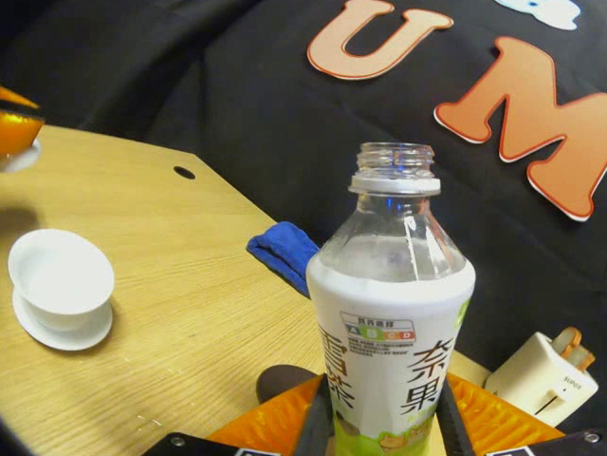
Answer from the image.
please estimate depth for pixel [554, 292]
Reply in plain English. I'd say 42.9 cm.
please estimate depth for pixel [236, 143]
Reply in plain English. I'd say 75.6 cm.
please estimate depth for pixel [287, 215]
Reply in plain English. I'd say 70.3 cm.
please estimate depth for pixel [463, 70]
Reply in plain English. I'd say 50.9 cm.
